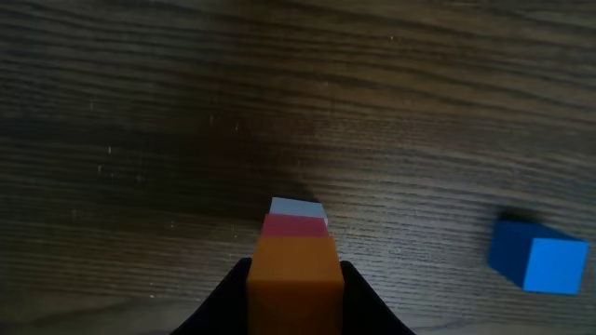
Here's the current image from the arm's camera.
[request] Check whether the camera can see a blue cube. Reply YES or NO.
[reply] YES
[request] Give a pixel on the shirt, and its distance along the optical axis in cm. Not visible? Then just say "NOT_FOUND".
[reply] NOT_FOUND
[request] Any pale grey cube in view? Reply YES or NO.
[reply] YES
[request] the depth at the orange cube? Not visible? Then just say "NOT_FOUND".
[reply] around 8.0 cm
